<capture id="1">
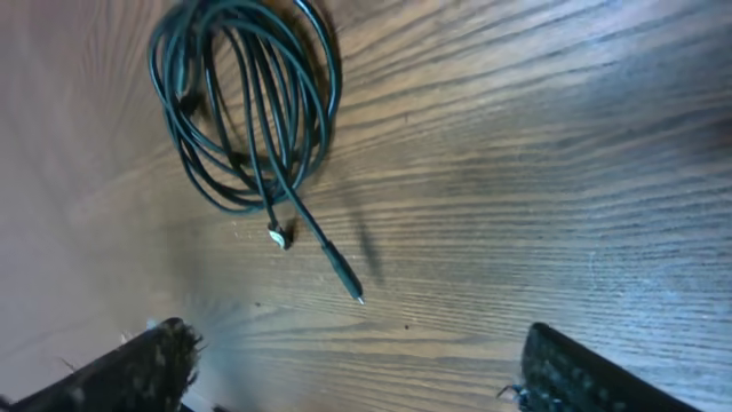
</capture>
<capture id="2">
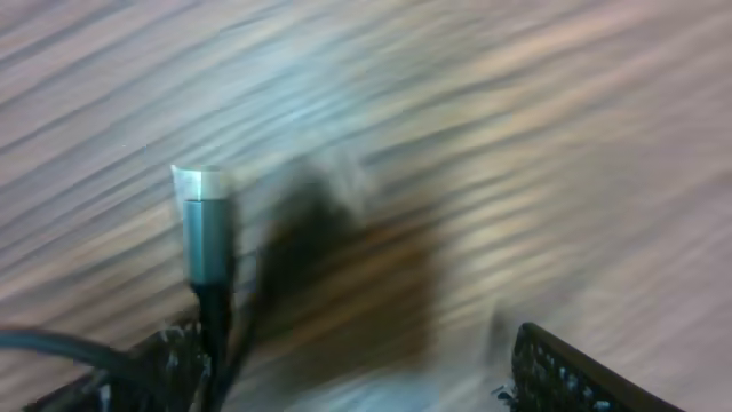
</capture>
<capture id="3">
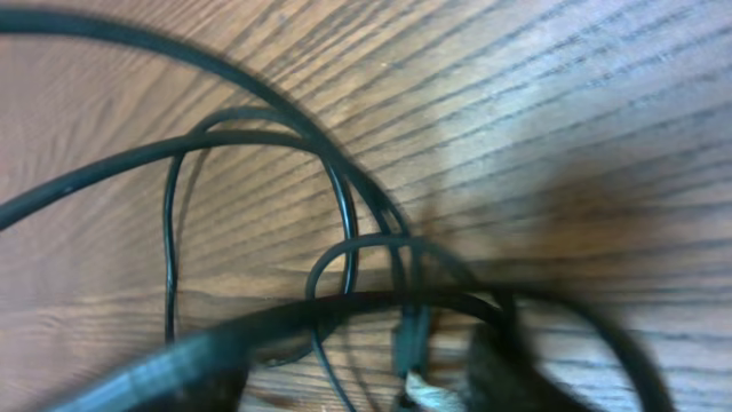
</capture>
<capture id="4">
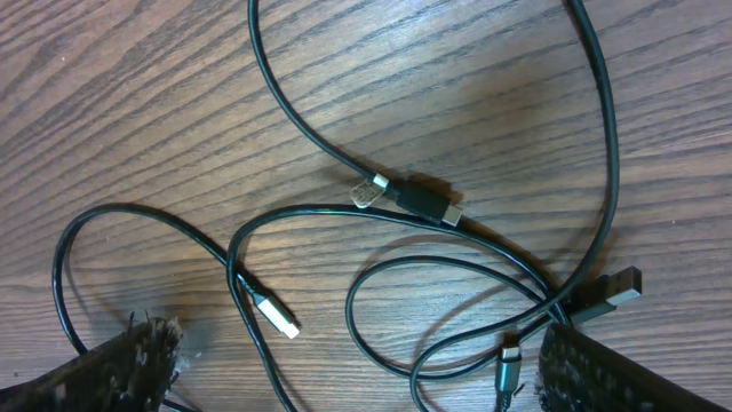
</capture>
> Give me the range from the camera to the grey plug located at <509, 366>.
approximately 0.18 metres
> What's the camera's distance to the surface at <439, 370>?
approximately 0.20 metres
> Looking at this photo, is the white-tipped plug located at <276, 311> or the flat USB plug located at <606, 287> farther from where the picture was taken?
the white-tipped plug
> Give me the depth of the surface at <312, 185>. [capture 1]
approximately 0.23 metres
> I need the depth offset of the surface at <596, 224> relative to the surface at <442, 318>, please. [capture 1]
approximately -0.07 metres
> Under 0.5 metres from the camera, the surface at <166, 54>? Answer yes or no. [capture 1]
yes
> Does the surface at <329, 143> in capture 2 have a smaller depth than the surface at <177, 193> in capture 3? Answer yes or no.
yes
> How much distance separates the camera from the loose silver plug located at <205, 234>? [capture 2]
approximately 0.10 metres
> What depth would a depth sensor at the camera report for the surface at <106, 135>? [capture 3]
approximately 0.23 metres
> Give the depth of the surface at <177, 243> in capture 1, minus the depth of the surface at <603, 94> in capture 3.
0.30 metres
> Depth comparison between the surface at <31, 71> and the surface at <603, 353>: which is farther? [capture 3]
the surface at <31, 71>
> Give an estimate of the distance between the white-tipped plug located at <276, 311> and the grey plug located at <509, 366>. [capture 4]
approximately 0.12 metres
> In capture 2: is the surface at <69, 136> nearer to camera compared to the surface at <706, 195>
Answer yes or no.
yes
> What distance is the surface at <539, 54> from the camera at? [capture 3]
approximately 0.11 metres
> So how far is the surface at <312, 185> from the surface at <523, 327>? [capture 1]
approximately 0.14 metres
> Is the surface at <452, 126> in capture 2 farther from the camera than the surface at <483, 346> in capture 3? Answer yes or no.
yes
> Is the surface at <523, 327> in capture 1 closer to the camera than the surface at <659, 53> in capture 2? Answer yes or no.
no
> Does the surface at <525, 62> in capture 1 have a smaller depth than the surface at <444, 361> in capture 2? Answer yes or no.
no
